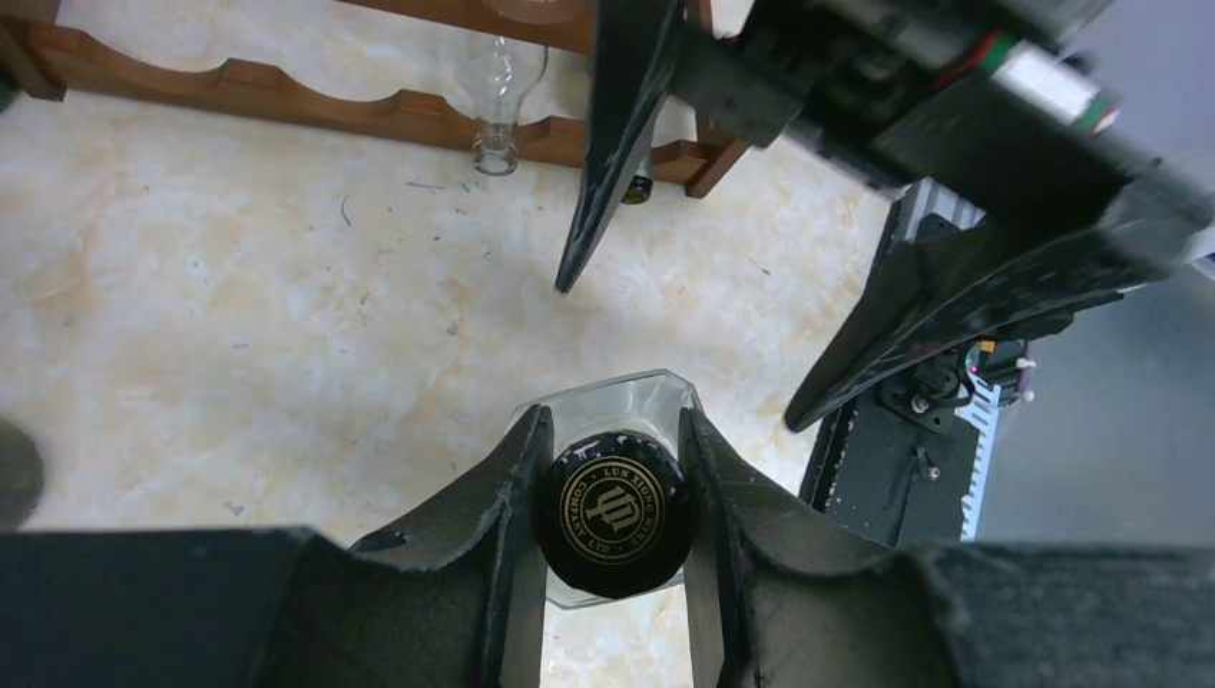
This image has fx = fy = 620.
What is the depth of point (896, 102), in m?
0.163
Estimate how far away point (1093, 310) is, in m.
0.600
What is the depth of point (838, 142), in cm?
20.1
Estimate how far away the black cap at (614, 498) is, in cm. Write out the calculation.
Actual size: about 3.3 cm
Edges: (614, 432), (614, 598)
Apparent size = 598 - 432 = 166 px
Distance = focal length * actual size / apparent size = 620 * 3.3 / 166 = 12.3 cm
